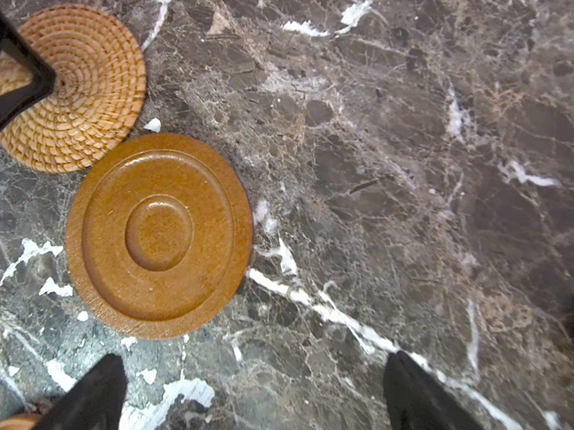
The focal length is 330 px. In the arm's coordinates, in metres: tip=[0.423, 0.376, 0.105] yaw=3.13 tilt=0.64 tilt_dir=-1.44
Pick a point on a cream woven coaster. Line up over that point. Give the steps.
Cream woven coaster: pixel (63, 133)
Spot straight below the gripper: (264, 307)
Gap right in the picture ≈ -0.126 m
Gap up in the picture ≈ 0.098 m
Picture right, in the arm's axes = (cos(yaw), sin(yaw)) = (cos(3.13), sin(3.13)) = (-1.000, 0.012)
Picture up, in the arm's axes = (-sin(yaw), cos(yaw)) = (-0.012, -1.000)
Move = gap right × picture right + gap up × picture up = -0.126 × (-1.000, 0.012) + 0.098 × (-0.012, -1.000) = (0.125, -0.100) m
New position = tip + move = (0.423, 0.376) + (0.125, -0.100) = (0.548, 0.276) m
Length of the move = √(0.125² + (-0.100)²) = 0.160 m
Lined up before the move (within 0.02 m)? 0.160 ≥ 0.02, so no
